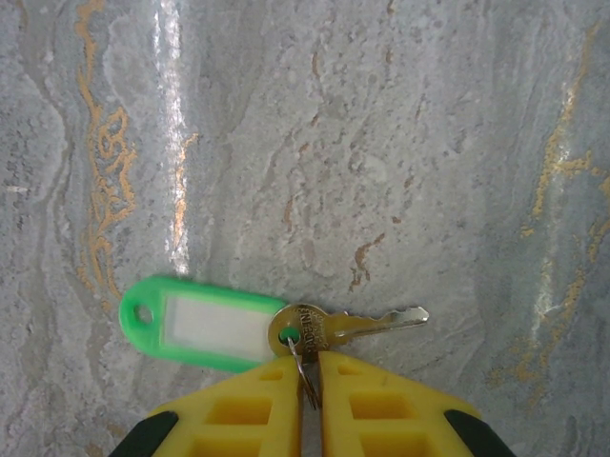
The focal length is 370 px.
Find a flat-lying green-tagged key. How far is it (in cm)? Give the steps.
Pixel: (183, 321)
Endpoints: (120, 309), (266, 337)
Size in pixels = sqrt((266 - 120)^2 + (337 - 309)^2) = 149 px
Real size: about 3.9 cm
Distance from the camera = focal length * real size / size in pixels = 370 * 3.9 / 149 = 9.7 cm
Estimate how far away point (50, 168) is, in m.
0.094
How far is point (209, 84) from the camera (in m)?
0.088
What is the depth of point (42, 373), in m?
0.102
